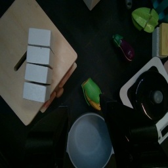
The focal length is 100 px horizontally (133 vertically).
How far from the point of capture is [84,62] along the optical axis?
0.32 meters

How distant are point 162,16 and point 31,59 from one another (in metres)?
0.39

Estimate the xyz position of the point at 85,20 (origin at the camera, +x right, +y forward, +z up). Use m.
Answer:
(0.002, 0.320, 0.152)

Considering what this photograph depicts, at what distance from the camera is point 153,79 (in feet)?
0.92

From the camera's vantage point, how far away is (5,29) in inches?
7.80

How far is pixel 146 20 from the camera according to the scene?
302mm

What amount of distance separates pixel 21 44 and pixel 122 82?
0.914 feet

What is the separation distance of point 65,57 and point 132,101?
0.21 m

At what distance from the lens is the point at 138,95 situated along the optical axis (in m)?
0.28

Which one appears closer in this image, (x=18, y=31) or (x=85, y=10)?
(x=18, y=31)

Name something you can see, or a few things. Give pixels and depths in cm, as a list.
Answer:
- grey bowl [90, 138]: 30.9 cm
- corn [91, 94]: 28.1 cm

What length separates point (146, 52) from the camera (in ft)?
1.09

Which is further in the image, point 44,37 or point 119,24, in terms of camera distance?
point 119,24

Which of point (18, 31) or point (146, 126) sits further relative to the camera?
point (18, 31)

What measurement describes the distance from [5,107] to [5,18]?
0.667ft

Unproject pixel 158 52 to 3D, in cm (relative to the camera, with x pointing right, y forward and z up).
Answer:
(22.9, 31.5, 7.4)

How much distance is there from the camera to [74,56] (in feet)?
0.68

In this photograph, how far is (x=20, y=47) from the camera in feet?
0.65
